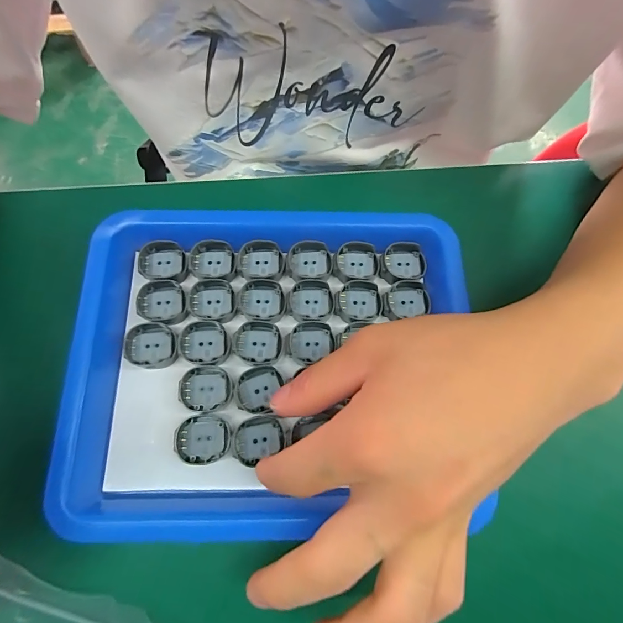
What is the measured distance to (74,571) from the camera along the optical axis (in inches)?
7.37

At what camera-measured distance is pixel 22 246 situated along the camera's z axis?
0.784 feet

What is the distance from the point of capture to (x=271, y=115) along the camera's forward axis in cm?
24.3

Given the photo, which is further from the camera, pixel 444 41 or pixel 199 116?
pixel 199 116

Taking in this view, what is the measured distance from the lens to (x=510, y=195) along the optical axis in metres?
0.267

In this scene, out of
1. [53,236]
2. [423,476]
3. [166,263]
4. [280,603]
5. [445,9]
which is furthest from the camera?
[53,236]

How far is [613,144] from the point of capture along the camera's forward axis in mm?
238

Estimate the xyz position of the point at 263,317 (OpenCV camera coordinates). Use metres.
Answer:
(-0.029, 0.003, 0.217)

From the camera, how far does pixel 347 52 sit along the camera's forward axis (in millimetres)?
211

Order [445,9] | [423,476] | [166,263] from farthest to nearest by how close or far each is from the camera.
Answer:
1. [166,263]
2. [445,9]
3. [423,476]

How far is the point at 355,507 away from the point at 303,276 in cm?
13.1

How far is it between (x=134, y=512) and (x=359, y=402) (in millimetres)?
140

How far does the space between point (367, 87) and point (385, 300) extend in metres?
0.134

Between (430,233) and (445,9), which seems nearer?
(445,9)

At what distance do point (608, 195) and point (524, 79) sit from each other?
0.086 metres

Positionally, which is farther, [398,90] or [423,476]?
[398,90]

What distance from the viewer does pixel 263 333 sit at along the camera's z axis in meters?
0.214

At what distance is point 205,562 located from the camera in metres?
0.205

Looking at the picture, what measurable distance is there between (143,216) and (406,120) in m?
0.184

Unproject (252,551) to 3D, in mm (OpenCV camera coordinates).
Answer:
(-34, 135, 206)

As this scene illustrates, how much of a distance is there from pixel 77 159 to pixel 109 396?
1218mm

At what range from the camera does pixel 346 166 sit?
274 mm

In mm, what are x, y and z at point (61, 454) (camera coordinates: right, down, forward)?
(-123, 70, 177)
